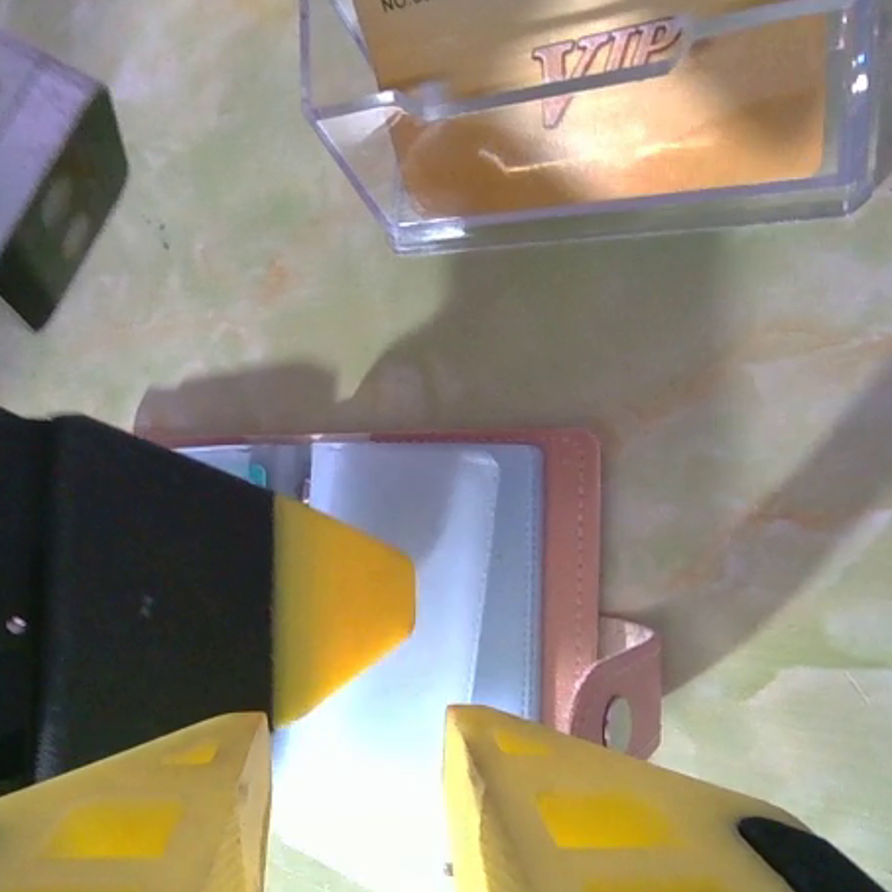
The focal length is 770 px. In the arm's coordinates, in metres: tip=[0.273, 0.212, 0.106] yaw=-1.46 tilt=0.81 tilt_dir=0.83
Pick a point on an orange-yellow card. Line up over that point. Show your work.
Orange-yellow card: pixel (593, 101)
Going straight down, the gripper lands at: (586, 658)
Error right in the picture ≈ 0.016 m
Error up in the picture ≈ 0.113 m
Picture right, in the arm's axes = (cos(yaw), sin(yaw)) = (cos(-1.46), sin(-1.46)) = (0.111, -0.994)
Picture up, in the arm's axes = (-sin(yaw), cos(yaw)) = (0.994, 0.111)
Move = error right × picture right + error up × picture up = 0.016 × (0.111, -0.994) + 0.113 × (0.994, 0.111) = (0.114, -0.003) m
Target = tip + move = (0.273, 0.212) + (0.114, -0.003) = (0.387, 0.209) m
Distance to move = √(0.114² + (-0.003)²) = 0.114 m
Lined up before the move (within 0.02 m)? 0.114 ≥ 0.02, so no
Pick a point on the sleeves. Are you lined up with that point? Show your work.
Sleeves: pixel (357, 820)
Going straight down, the gripper lands at: (586, 658)
Error right in the picture ≈ -0.059 m
Error up in the picture ≈ -0.042 m
Picture right, in the arm's axes = (cos(yaw), sin(yaw)) = (cos(-1.46), sin(-1.46)) = (0.111, -0.994)
Picture up, in the arm's axes = (-sin(yaw), cos(yaw)) = (0.994, 0.111)
Move = error right × picture right + error up × picture up = -0.059 × (0.111, -0.994) + (-0.042) × (0.994, 0.111) = (-0.048, 0.054) m
Target = tip + move = (0.273, 0.212) + (-0.048, 0.054) = (0.225, 0.266) m
Distance to move = √((-0.048)² + 0.054²) = 0.072 m
Lined up (within 0.02 m)? 0.072 ≥ 0.02, so no
